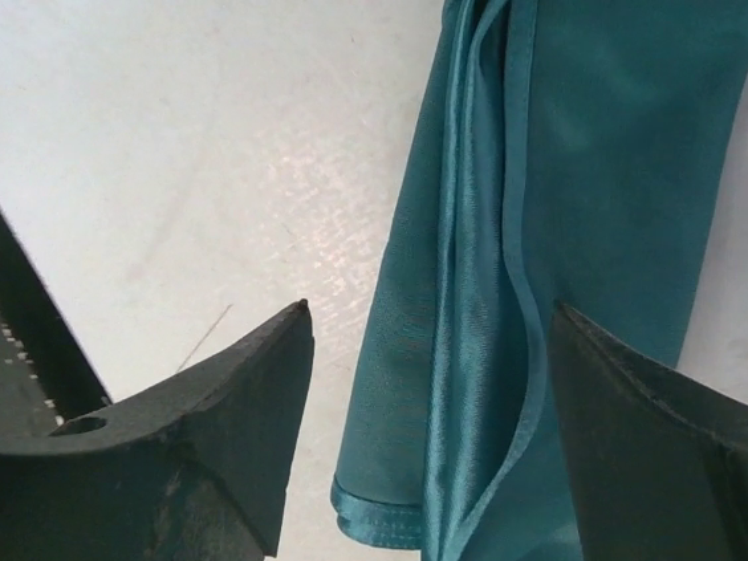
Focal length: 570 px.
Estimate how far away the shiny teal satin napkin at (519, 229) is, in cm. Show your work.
Actual size ≈ 9.5 cm
Endpoints: (398, 201), (697, 272)
Apparent size = √((697 - 398)² + (272 - 201)²) = 307 px
Distance from the camera = focal length × actual size / apparent size = 570 × 9.5 / 307 = 17.6 cm
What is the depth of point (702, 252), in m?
0.173
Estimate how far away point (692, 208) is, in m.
0.170
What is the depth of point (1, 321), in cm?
23.7
